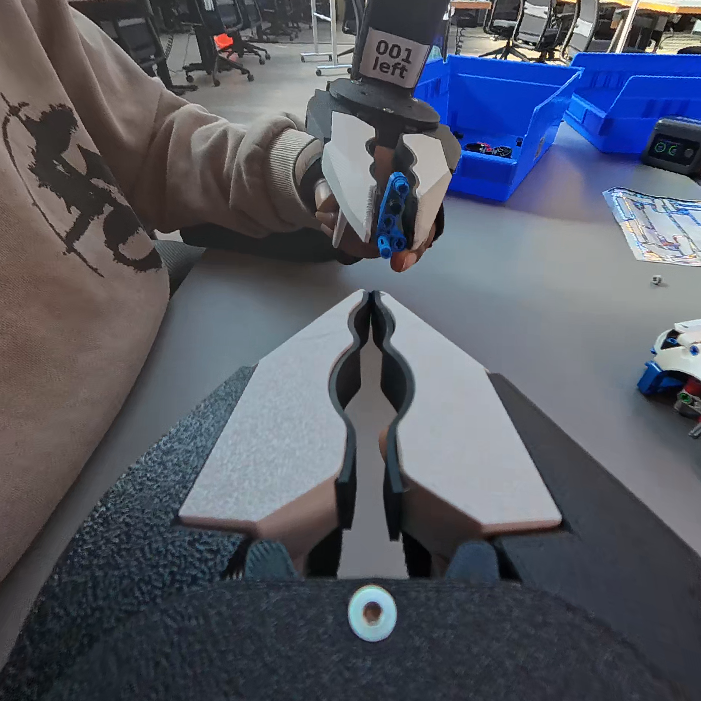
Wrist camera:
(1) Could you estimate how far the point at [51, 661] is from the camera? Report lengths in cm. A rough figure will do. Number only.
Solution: 5
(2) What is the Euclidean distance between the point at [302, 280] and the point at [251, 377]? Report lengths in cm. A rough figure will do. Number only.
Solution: 27
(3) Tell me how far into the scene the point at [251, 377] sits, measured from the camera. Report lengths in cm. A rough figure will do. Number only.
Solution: 10
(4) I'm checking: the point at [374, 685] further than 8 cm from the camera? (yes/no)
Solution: no
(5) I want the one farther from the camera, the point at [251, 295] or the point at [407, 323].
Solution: point at [251, 295]
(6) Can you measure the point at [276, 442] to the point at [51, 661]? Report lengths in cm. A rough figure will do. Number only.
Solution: 4
